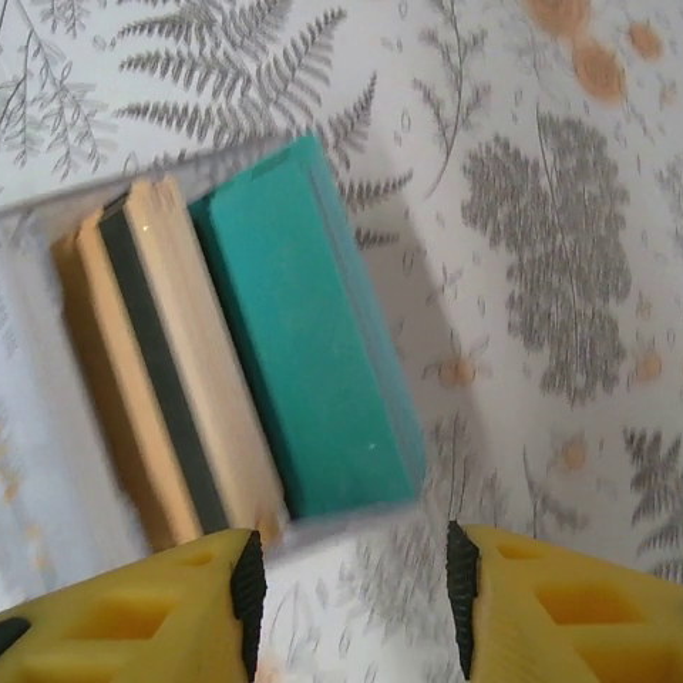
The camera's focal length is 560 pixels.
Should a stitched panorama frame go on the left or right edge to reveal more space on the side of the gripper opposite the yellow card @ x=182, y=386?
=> Right.
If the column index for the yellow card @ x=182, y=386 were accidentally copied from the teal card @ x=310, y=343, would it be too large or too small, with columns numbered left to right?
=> Too large.
